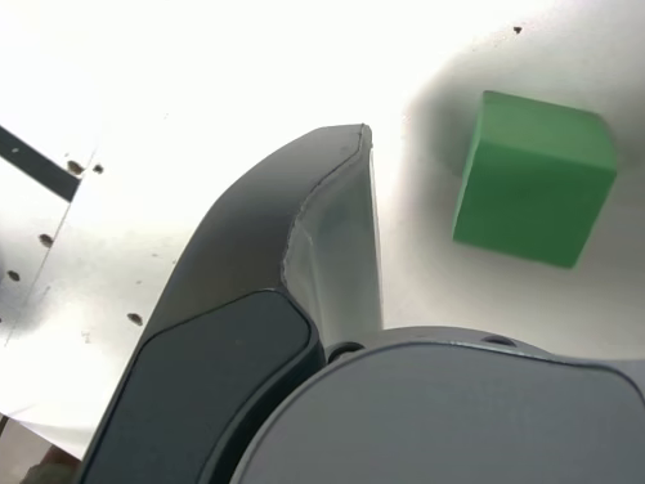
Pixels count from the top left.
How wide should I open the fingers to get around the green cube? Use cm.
4.0 cm
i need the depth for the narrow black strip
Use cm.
25.6 cm
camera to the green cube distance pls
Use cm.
14.4 cm
